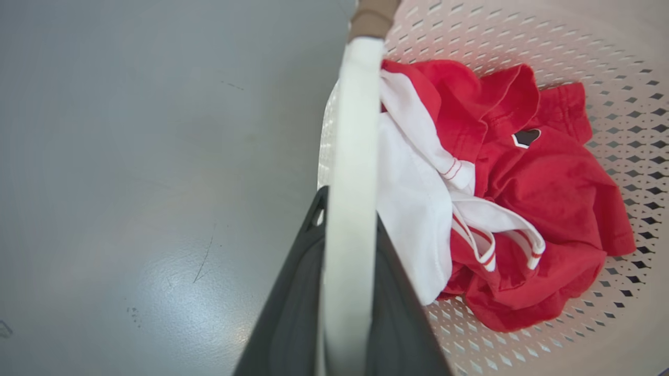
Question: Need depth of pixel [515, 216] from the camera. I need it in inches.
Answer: That's 5.9 inches.

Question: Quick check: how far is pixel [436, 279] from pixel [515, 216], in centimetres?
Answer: Just about 6.0 centimetres.

